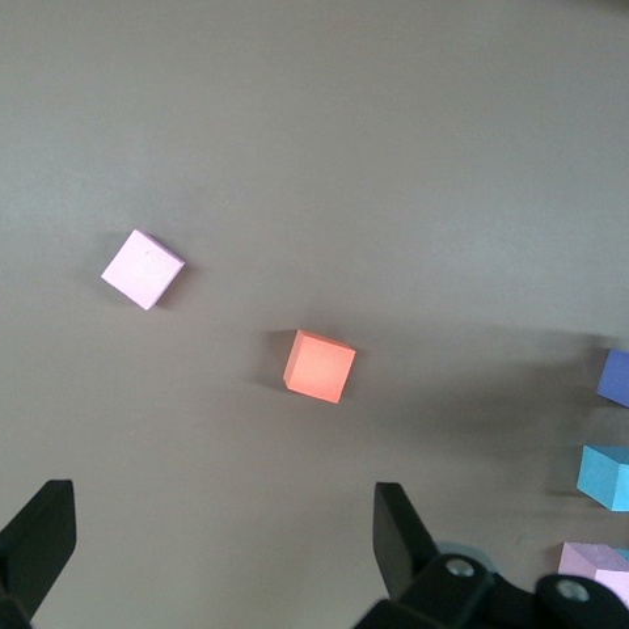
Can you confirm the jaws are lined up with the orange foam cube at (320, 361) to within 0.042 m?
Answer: no
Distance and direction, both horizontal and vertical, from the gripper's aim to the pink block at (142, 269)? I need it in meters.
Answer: left by 0.111 m, up by 0.083 m
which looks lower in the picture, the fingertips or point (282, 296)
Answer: the fingertips
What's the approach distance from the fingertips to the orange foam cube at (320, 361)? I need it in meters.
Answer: 0.393 m
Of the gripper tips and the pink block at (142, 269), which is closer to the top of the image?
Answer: the pink block at (142, 269)
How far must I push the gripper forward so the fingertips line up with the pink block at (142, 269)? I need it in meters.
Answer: 0.382 m
